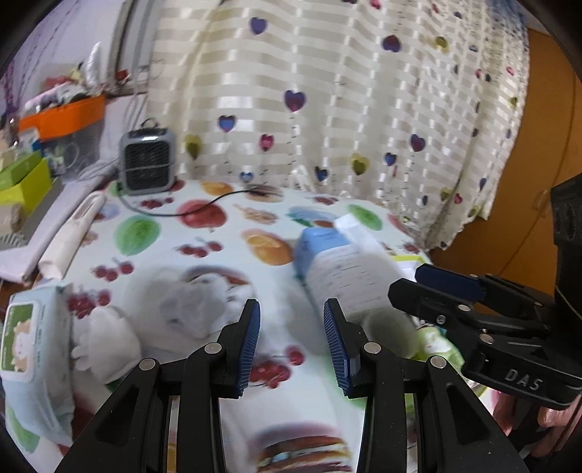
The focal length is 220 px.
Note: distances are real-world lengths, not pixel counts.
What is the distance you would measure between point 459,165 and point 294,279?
0.900m

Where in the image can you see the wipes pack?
(22, 338)

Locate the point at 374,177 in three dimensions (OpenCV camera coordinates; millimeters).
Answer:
(277, -230, 681)

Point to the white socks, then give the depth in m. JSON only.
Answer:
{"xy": [186, 309], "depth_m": 0.195}

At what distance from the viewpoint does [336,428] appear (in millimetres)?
167

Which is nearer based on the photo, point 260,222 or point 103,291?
point 103,291

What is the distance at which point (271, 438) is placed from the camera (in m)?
0.149

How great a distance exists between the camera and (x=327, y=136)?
576 millimetres

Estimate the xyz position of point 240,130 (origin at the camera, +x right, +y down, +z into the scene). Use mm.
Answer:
(-126, -293, 502)

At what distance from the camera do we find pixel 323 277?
256 millimetres

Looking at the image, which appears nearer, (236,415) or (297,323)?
(236,415)

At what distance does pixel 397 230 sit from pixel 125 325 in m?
0.560

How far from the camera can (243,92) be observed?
0.446 m

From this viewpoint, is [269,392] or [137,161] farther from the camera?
[137,161]

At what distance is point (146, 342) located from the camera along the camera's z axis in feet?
0.610

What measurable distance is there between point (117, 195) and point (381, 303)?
512 mm

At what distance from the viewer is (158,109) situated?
382mm

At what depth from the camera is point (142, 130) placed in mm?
309

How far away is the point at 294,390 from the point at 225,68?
619 mm
